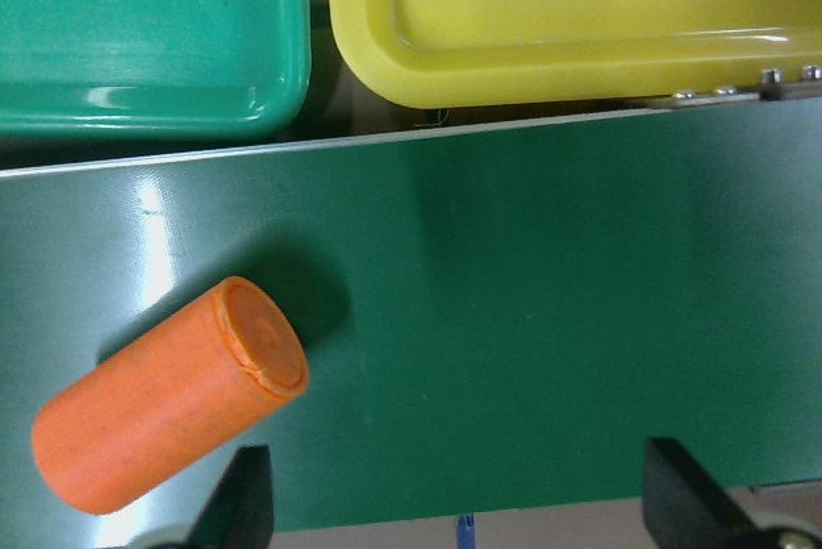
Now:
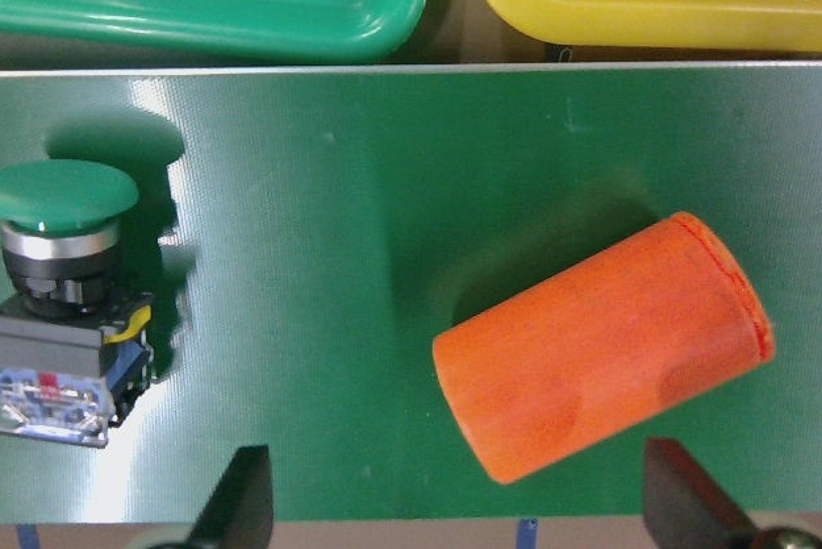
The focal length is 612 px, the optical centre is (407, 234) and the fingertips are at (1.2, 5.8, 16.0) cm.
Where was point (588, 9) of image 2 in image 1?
[444, 79]
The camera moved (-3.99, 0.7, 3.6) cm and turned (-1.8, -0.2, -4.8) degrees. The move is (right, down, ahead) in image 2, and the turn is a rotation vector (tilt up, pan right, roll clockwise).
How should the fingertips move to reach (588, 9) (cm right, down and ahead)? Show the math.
Same point in image 1: (444, 79)
Lens distortion: small
Corrected for the turn = (444, 79) rotated by (1.8, 0.2, 4.8) degrees = (460, 62)
Disparity in x = 460 - 588 = -128 px
Pixels from centre = 460 - 407 = 53 px
Depth = (focal length × move right - pixels from centre × move ahead) / disparity = (612 × (-3.99) - 53 × 3.6) / (-128) = (-2441.88 - 190.8) / (-128) = -2632.68 / (-128) = 20.6 cm
Right of the camera = (x - centre x) × depth / focal length = (588 - 407) × 20.6 / 612 = 6.1 cm
Down from the camera = (y - centre y) × depth / focal length = (9 - 234) × 20.6 / 612 = -7.6 cm
From the fingertips = (right, down, depth) - fingertips = (6.1, -7.6, 20.6) - (1.2, 5.8, 16.0) = (4.9, -13.4, 4.6) cm
If I closed now, would that point be between the fingertips? no
